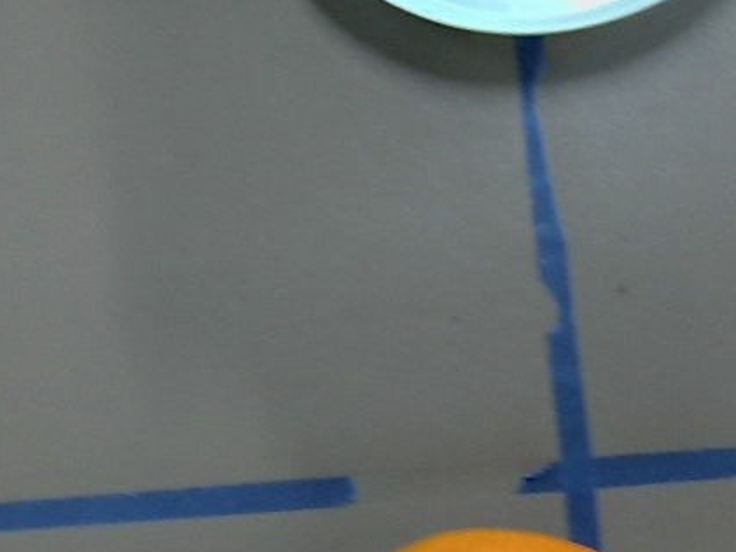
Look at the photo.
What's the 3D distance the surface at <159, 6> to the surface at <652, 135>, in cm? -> Just about 18.2 cm.
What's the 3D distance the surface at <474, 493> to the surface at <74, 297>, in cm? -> Just about 15.5 cm.
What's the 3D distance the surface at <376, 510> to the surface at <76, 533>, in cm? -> Just about 10.4 cm.
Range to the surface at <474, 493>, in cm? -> Estimated at 26.1 cm.
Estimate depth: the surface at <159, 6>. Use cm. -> It's about 30.2 cm away.
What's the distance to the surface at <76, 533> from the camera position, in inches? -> Close to 11.1 in.
